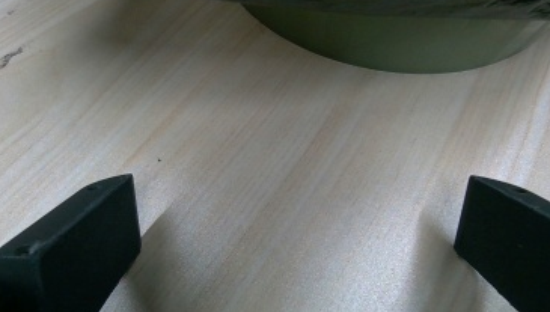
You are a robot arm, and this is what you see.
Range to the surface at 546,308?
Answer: 6.1cm, roughly.
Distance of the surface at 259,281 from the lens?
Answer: It's 9.2cm away.
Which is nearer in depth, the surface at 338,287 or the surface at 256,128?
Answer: the surface at 338,287
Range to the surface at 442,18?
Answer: 10.5cm, roughly.
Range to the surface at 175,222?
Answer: That's 9.9cm.
